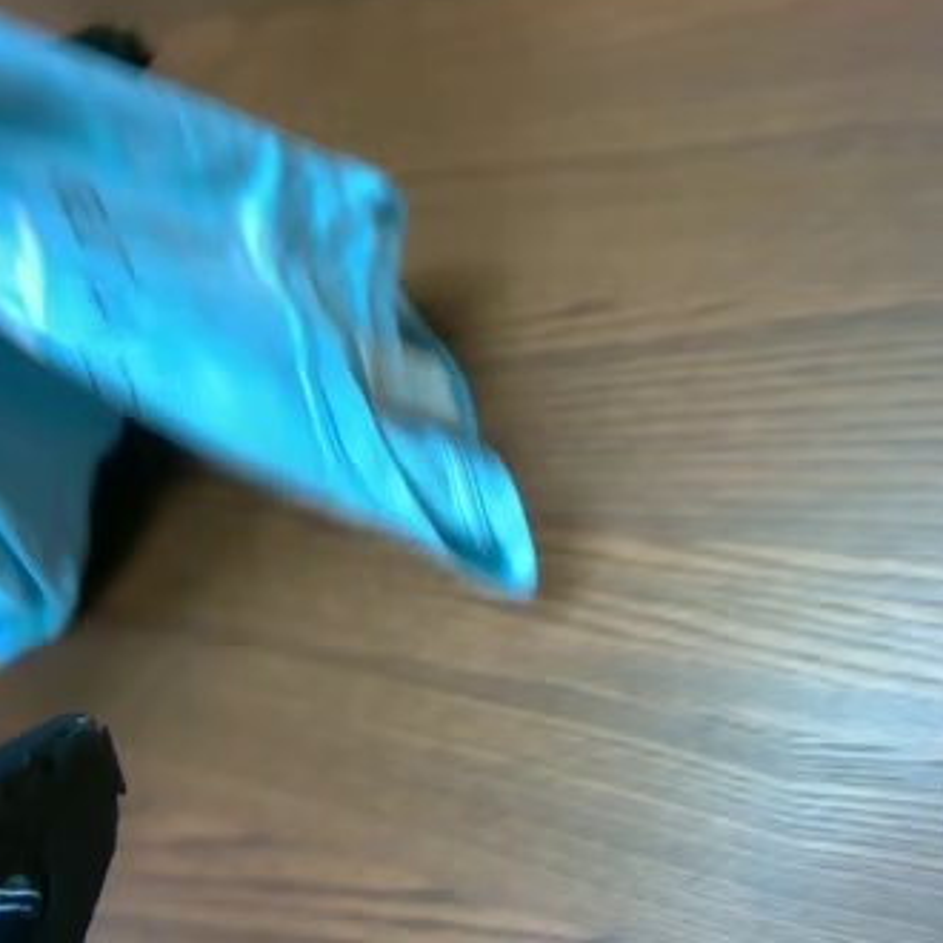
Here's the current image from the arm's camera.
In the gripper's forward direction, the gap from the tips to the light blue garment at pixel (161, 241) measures 0.250 meters.
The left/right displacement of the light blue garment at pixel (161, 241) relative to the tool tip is 0.134 meters left.
